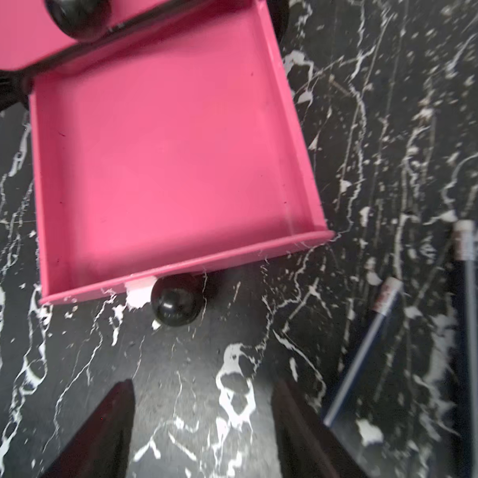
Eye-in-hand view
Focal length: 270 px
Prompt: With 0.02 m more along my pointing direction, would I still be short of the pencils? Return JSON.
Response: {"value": true}

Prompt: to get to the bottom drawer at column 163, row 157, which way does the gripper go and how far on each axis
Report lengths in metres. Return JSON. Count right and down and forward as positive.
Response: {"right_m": -0.03, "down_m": -0.05, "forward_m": 0.14}

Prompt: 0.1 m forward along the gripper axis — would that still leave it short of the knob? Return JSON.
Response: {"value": false}

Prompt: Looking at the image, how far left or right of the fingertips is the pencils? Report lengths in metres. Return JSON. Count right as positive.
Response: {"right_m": 0.09}

